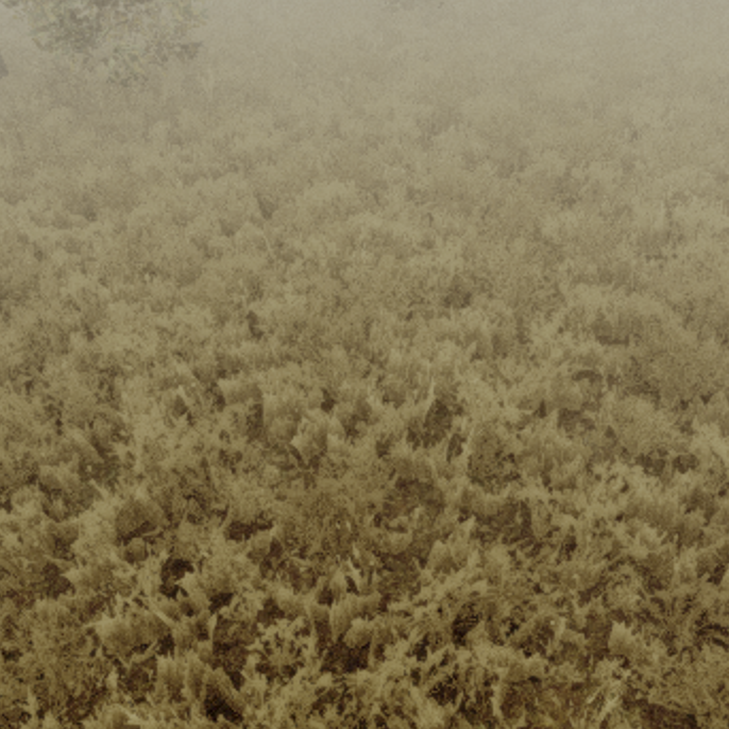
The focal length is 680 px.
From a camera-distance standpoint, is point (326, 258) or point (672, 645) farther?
point (326, 258)

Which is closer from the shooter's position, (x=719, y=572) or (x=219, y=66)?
(x=719, y=572)

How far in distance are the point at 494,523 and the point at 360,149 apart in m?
6.49

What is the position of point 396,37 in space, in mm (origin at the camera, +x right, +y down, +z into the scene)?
(524, -5775, 12701)

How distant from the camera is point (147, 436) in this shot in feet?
16.1

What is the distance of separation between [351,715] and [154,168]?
7.37 m

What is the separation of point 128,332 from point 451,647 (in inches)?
150

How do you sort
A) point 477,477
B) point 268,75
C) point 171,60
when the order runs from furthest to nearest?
point 171,60, point 268,75, point 477,477

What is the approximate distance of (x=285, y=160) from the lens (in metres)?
9.03

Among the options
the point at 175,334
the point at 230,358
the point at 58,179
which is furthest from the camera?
the point at 58,179

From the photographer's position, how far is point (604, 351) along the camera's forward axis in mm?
5818

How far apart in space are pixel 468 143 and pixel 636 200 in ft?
7.99

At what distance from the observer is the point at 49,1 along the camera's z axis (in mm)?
10790

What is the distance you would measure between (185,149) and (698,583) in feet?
27.0

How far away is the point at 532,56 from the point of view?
12672 millimetres

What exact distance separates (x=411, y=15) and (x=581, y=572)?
502 inches

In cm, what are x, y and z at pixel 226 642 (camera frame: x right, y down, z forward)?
(-84, 168, 393)

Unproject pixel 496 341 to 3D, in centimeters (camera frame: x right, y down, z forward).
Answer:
(113, -18, 605)

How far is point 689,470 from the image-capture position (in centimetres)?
447

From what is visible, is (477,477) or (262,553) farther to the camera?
(477,477)

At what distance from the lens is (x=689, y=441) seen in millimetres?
4829

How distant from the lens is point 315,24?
1474cm

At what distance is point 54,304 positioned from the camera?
6135 mm
